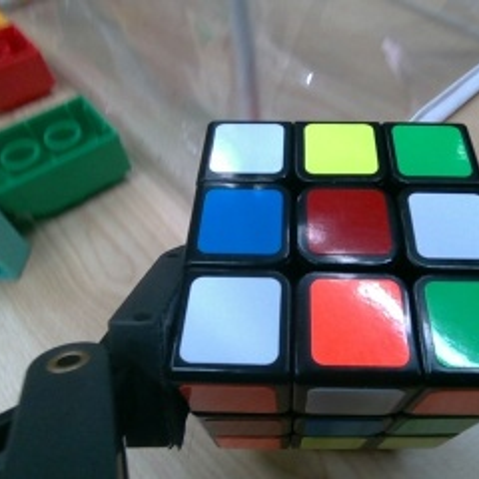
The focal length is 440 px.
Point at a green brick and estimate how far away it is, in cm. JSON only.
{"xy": [44, 152], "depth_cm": 15.9}
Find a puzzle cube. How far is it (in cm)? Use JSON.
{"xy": [348, 252], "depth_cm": 7.5}
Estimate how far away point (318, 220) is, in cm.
7.9
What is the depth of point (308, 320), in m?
0.067
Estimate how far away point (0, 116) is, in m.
0.203
